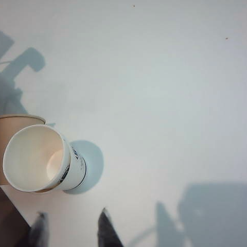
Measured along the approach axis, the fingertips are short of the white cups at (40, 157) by 19.8 centimeters.
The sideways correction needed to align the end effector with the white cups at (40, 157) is 7.6 centimeters to the left.
